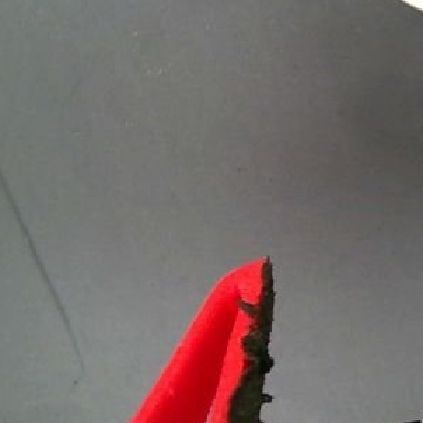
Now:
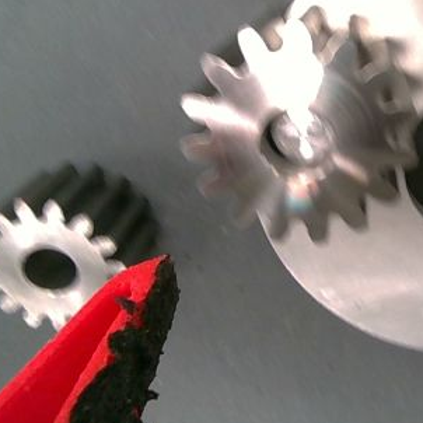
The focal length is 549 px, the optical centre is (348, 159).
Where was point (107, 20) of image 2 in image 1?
out of view
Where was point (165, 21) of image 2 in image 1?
out of view
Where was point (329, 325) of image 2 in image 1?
[359, 0]
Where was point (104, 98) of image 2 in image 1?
out of view
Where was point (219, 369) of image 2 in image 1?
[260, 45]
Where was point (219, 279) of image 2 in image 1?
out of view
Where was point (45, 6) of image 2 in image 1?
out of view
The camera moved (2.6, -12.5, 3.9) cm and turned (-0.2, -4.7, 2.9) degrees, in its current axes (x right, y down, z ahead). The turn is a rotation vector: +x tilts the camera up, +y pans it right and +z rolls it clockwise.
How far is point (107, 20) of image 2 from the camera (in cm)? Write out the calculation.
In image 1: out of view, so can't triangulate
Depth ≈ 14.5 cm
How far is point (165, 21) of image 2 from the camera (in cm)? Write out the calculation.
In image 1: out of view, so can't triangulate
Depth ≈ 14.5 cm
